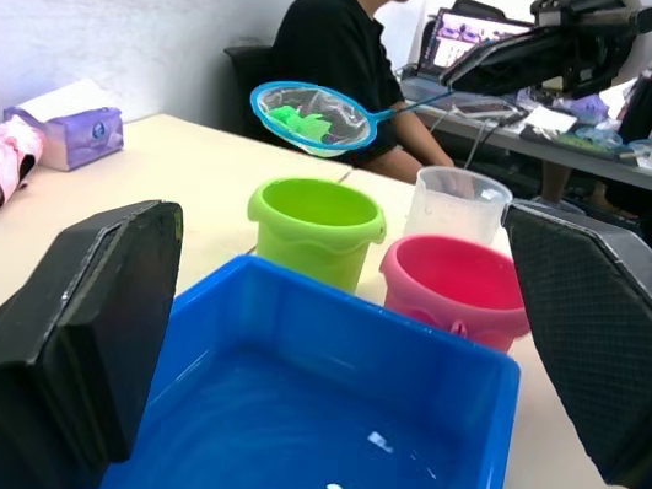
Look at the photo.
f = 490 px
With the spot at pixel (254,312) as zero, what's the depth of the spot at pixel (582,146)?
77.1 centimeters

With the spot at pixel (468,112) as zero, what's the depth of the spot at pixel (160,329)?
-116.4 centimeters

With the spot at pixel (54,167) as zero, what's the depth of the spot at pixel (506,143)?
56.7 centimeters

